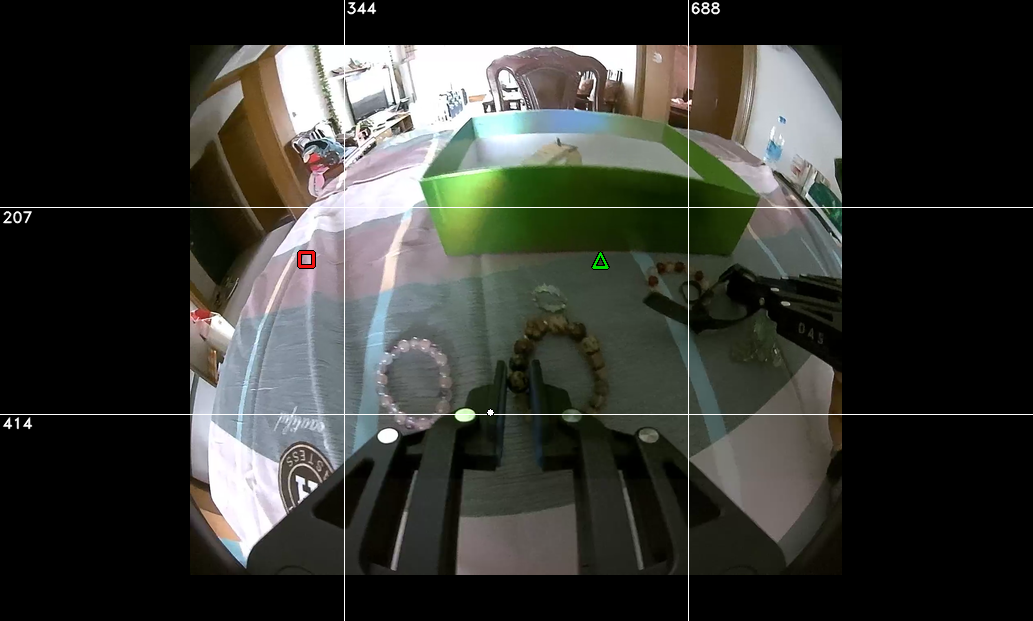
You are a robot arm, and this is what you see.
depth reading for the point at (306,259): 0.23 meters
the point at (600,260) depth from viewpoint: 0.18 meters
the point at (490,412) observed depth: 0.08 meters
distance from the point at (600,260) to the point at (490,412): 0.15 meters
